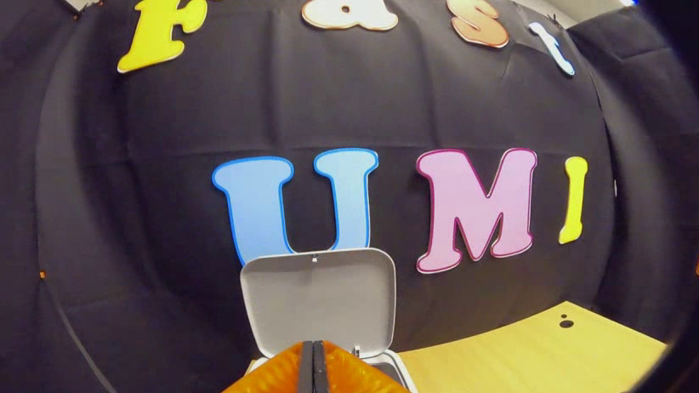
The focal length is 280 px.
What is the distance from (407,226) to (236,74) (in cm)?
51.9

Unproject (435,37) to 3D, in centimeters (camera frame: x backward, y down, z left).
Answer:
(-56.2, -45.9, -23.6)

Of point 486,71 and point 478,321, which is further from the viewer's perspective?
point 478,321

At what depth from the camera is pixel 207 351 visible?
53.0 centimetres

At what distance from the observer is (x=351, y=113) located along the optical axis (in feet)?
1.751

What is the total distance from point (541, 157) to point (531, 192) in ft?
0.407

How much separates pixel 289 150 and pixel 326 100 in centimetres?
13.9

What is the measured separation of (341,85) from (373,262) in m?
0.412

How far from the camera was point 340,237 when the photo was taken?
1.795ft

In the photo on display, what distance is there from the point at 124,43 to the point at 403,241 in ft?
2.988

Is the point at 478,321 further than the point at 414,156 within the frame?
Yes

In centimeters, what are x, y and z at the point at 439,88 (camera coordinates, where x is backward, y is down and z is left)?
(-56.5, -28.3, -21.5)

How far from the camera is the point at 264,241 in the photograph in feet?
1.699

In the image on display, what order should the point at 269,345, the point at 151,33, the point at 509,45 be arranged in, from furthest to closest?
the point at 509,45 → the point at 151,33 → the point at 269,345

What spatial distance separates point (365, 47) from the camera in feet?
1.748

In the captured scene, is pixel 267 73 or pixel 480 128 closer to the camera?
pixel 267 73

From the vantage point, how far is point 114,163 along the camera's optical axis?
44.2 cm

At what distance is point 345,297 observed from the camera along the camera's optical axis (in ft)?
1.057

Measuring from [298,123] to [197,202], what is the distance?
276mm

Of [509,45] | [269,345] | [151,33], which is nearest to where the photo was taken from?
[269,345]

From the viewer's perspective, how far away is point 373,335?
33.4 cm

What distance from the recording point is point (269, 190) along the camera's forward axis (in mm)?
513

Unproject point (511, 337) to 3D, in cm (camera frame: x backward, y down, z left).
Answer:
(-65.1, 49.5, -54.3)
